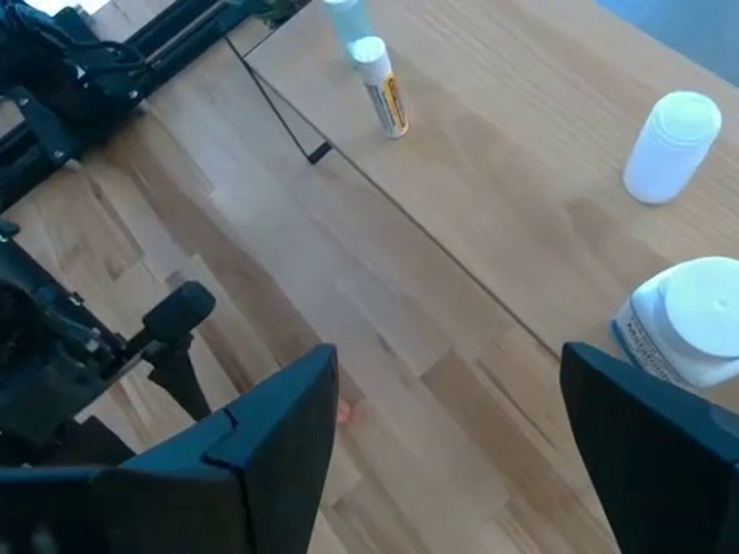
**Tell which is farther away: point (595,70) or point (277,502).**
That would be point (595,70).

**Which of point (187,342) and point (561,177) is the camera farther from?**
It's point (187,342).

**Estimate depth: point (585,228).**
It's 28.2 centimetres away.

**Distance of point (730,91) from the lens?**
Its depth is about 29.0 centimetres.

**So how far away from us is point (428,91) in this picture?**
The depth is 34.2 centimetres.

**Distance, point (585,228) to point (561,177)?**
Looks like 3.8 centimetres.

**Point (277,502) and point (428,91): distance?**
It comes to 31.9 centimetres.

